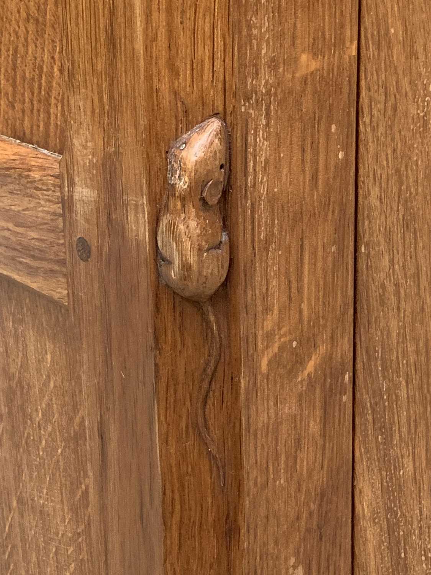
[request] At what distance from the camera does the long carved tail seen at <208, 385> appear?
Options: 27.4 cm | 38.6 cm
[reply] 38.6 cm
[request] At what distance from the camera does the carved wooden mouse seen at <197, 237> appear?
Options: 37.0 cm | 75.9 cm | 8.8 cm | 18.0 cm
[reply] 37.0 cm
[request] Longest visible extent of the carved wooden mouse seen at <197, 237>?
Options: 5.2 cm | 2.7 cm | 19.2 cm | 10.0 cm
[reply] 10.0 cm
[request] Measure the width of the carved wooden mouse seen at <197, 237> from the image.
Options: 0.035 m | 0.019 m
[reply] 0.019 m
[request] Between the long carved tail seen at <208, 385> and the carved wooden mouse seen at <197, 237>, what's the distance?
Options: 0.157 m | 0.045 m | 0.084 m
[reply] 0.045 m
